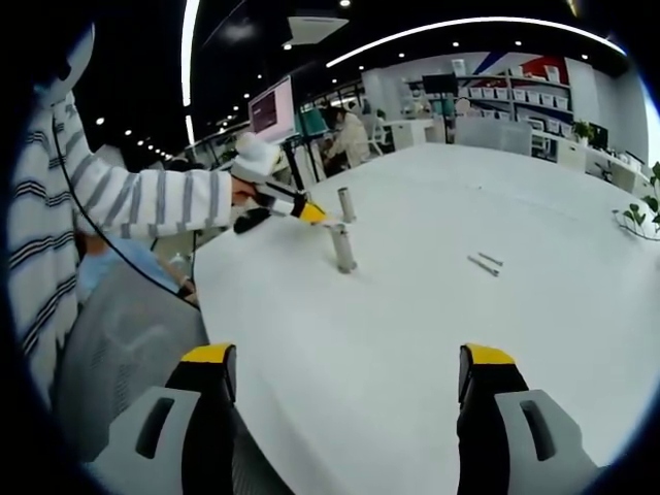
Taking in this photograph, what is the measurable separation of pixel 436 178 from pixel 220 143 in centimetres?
530.7

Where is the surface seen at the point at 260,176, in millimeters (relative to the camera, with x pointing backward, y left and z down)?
(-308, 125, -116)

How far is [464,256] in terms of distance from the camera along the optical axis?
0.26 metres

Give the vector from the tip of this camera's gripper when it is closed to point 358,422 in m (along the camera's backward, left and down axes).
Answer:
(-0.008, -0.010, 0.074)

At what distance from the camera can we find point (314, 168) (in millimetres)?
2041

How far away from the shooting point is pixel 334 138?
2.22 m

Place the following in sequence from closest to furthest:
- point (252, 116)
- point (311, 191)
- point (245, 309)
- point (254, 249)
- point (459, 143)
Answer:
1. point (245, 309)
2. point (254, 249)
3. point (311, 191)
4. point (252, 116)
5. point (459, 143)

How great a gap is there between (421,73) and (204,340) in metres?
6.09

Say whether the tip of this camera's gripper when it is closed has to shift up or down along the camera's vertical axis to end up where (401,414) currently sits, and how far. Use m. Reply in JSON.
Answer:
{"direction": "down", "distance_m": 0.066}

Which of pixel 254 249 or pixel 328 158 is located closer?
pixel 254 249

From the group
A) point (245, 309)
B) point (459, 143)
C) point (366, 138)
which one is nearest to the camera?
point (245, 309)

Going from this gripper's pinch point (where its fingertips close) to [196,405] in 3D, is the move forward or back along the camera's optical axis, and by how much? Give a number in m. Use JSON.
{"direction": "back", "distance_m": 0.077}

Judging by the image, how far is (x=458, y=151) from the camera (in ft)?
2.54

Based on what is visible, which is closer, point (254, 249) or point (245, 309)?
point (245, 309)

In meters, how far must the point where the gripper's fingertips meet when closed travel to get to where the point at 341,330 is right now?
0.09

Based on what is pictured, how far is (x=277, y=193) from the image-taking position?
1.120 ft

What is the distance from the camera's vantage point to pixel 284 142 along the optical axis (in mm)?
682

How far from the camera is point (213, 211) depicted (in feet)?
1.00

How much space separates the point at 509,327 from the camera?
0.522 ft

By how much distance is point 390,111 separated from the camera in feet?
15.30

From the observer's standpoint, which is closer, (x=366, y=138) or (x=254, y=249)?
(x=254, y=249)

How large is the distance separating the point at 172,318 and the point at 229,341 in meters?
0.10

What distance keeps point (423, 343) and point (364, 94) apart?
6.41 metres

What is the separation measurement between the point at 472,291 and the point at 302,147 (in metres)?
2.17

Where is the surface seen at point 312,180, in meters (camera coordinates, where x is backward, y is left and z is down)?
(-2.150, 0.289, -0.724)

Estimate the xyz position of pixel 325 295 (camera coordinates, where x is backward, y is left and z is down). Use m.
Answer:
(-0.266, 0.019, 0.055)

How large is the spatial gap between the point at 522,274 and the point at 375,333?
0.654 ft
